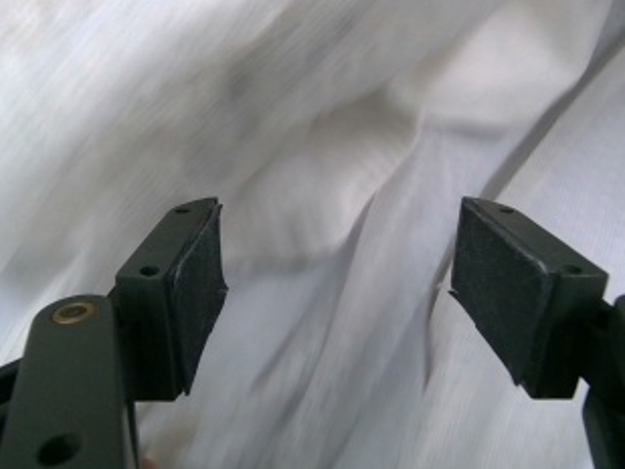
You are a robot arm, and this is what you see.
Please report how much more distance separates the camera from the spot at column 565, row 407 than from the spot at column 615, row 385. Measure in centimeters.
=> 8.5 centimetres.
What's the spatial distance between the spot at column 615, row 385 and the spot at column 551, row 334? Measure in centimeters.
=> 1.0 centimetres.
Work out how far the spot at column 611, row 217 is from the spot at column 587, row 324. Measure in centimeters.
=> 13.1 centimetres.
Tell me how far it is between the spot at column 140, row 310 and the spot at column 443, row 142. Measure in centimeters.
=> 12.2 centimetres.
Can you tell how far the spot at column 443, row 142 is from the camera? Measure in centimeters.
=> 15.5 centimetres.
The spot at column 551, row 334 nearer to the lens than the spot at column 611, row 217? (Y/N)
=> Y.
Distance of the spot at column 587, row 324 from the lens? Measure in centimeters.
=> 6.7 centimetres.
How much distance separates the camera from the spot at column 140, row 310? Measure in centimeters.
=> 7.0 centimetres.
